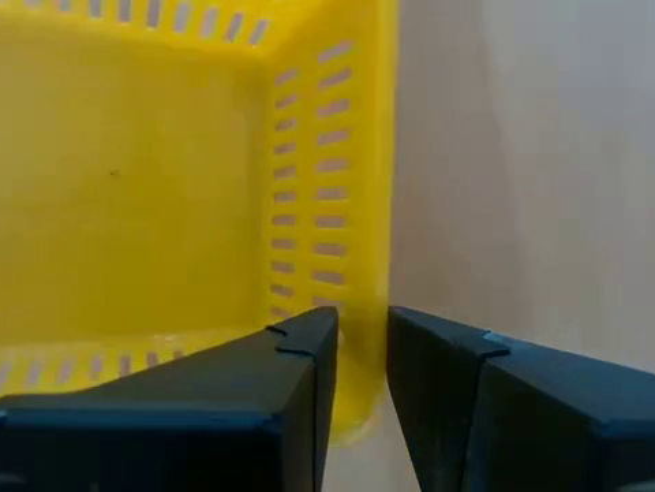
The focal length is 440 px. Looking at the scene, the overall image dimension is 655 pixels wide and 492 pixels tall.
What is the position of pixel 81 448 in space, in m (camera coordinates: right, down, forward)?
(-0.020, 0.016, 0.035)

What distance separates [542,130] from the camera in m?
0.133

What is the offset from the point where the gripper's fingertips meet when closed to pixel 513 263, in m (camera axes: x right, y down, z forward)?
(0.049, -0.015, 0.027)

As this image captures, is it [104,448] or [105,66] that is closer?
[104,448]

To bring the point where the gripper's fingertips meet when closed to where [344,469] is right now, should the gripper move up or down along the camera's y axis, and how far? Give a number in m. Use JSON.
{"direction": "down", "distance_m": 0.054}

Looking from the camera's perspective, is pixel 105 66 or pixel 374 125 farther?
pixel 105 66

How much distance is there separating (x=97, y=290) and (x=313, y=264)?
0.075 metres

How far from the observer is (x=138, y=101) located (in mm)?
144

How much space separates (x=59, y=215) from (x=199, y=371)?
0.364 ft

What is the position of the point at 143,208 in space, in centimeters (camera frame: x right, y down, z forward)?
(-6.1, -1.2, 14.6)

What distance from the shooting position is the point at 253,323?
0.154 metres

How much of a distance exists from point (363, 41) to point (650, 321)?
0.386ft

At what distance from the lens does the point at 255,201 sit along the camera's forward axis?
0.152 metres

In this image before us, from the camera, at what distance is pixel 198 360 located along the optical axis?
64 millimetres

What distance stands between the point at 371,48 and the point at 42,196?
0.113 metres

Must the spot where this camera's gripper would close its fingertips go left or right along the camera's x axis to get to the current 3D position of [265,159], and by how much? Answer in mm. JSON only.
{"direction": "left", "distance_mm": 30}

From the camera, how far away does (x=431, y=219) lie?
5.43 inches

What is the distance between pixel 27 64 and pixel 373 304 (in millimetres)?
132

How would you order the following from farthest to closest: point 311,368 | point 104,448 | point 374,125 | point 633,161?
point 633,161 → point 374,125 → point 311,368 → point 104,448

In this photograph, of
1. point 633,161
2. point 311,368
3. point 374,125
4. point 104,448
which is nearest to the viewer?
point 104,448

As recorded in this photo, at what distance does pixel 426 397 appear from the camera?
0.076 meters

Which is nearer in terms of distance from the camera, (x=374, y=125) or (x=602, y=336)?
(x=374, y=125)

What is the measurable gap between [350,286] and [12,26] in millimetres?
134

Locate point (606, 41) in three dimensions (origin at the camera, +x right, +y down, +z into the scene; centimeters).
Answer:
(8.2, -6.0, 13.0)

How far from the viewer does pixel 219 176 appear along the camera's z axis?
0.149m

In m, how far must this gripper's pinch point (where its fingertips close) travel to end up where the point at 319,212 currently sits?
0.034

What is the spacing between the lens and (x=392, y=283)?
14.0 centimetres
